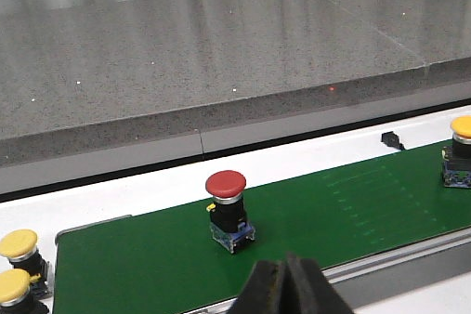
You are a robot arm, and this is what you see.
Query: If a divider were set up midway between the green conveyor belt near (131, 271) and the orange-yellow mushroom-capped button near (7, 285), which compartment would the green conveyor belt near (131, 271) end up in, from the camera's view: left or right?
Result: Right.
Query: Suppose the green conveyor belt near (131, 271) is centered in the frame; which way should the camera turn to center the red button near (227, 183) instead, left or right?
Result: Right.
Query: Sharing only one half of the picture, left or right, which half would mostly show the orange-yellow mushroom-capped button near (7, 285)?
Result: Left.
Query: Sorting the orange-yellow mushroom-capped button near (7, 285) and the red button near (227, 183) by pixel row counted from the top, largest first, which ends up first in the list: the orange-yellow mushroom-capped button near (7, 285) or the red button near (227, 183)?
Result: The orange-yellow mushroom-capped button.
